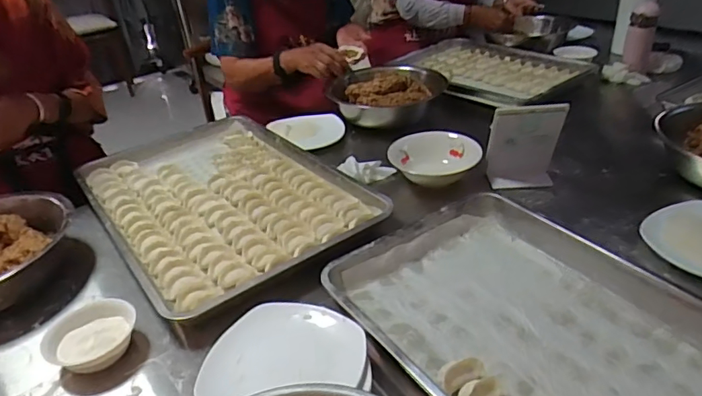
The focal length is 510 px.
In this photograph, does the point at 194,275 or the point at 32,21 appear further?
the point at 32,21

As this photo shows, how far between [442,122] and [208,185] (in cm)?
62.7

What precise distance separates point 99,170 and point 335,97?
0.519m

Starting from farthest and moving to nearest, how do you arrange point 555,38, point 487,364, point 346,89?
point 555,38 → point 346,89 → point 487,364

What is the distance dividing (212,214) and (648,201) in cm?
72.3

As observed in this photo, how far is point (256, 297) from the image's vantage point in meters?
0.723

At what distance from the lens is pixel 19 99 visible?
89.0cm

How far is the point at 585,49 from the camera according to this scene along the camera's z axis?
4.421 feet

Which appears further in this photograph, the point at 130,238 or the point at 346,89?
the point at 346,89

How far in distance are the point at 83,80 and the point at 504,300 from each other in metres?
0.935

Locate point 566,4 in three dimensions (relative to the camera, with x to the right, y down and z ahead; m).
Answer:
(0.640, -0.574, 1.518)

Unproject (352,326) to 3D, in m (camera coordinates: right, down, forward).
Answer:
(0.001, 0.155, 0.617)

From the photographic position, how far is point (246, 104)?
4.486 feet

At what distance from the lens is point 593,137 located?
4.284 ft

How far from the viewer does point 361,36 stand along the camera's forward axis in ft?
4.271

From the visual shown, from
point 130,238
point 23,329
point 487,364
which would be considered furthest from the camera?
point 130,238

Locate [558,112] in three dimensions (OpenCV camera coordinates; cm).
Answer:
(33.5, -13.7, 82.5)

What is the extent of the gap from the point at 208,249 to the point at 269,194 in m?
0.169

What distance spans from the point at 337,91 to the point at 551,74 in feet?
1.759

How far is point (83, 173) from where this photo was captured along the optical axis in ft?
3.334

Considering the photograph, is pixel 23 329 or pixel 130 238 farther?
pixel 130 238

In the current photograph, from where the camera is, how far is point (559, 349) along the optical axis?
1.994 ft

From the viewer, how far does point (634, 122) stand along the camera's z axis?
3.905ft
